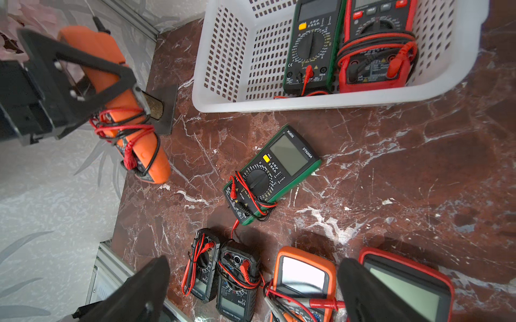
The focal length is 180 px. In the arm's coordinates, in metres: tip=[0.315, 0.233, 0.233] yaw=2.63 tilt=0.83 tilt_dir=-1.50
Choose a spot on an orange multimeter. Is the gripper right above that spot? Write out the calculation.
Orange multimeter: pixel (305, 274)
Going straight down, the gripper lands at: (326, 223)
Error right in the image ~ -0.024 m
Error up in the image ~ -0.060 m
Image right, in the arm's axes = (cos(yaw), sin(yaw)) = (cos(2.63), sin(2.63)) = (-0.872, 0.490)
Image up, in the arm's axes = (-sin(yaw), cos(yaw)) = (-0.490, -0.872)
Move = error right * image right + error up * image up = -0.024 * (-0.872, 0.490) + (-0.060) * (-0.490, -0.872) = (0.050, 0.041) m
Target = tip + move = (0.315, 0.233) + (0.050, 0.041) = (0.365, 0.274) m
Distance to move = sqrt(0.050**2 + 0.041**2) = 0.065 m
Lined up (within 0.02 m)? 0.065 >= 0.02, so no
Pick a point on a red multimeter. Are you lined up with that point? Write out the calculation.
Red multimeter: pixel (423, 286)
Going straight down, the gripper lands at: (326, 223)
Error right in the image ~ 0.102 m
Error up in the image ~ -0.053 m
Image right, in the arm's axes = (cos(yaw), sin(yaw)) = (cos(2.63), sin(2.63)) = (-0.872, 0.490)
Image up, in the arm's axes = (-sin(yaw), cos(yaw)) = (-0.490, -0.872)
Move = error right * image right + error up * image up = 0.102 * (-0.872, 0.490) + (-0.053) * (-0.490, -0.872) = (-0.063, 0.096) m
Target = tip + move = (0.315, 0.233) + (-0.063, 0.096) = (0.252, 0.329) m
Distance to move = sqrt((-0.063)**2 + 0.096**2) = 0.115 m
Lined up (within 0.02 m)? 0.115 >= 0.02, so no
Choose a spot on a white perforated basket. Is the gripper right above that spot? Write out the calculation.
White perforated basket: pixel (242, 52)
Going straight down, the gripper lands at: (326, 223)
Error right in the image ~ -0.144 m
Error up in the image ~ 0.325 m
Image right, in the arm's axes = (cos(yaw), sin(yaw)) = (cos(2.63), sin(2.63)) = (-0.872, 0.490)
Image up, in the arm's axes = (-sin(yaw), cos(yaw)) = (-0.490, -0.872)
Move = error right * image right + error up * image up = -0.144 * (-0.872, 0.490) + 0.325 * (-0.490, -0.872) = (-0.034, -0.354) m
Target = tip + move = (0.315, 0.233) + (-0.034, -0.354) = (0.281, -0.121) m
Distance to move = sqrt((-0.034)**2 + (-0.354)**2) = 0.356 m
Lined up (within 0.02 m)? 0.356 >= 0.02, so no
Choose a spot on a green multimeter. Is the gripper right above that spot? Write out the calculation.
Green multimeter: pixel (287, 160)
Going straight down, the gripper lands at: (326, 223)
Error right in the image ~ -0.049 m
Error up in the image ~ 0.094 m
Image right, in the arm's axes = (cos(yaw), sin(yaw)) = (cos(2.63), sin(2.63)) = (-0.872, 0.490)
Image up, in the arm's axes = (-sin(yaw), cos(yaw)) = (-0.490, -0.872)
Move = error right * image right + error up * image up = -0.049 * (-0.872, 0.490) + 0.094 * (-0.490, -0.872) = (-0.003, -0.106) m
Target = tip + move = (0.315, 0.233) + (-0.003, -0.106) = (0.312, 0.127) m
Distance to move = sqrt((-0.003)**2 + (-0.106)**2) = 0.106 m
Lined up (within 0.02 m)? 0.106 >= 0.02, so no
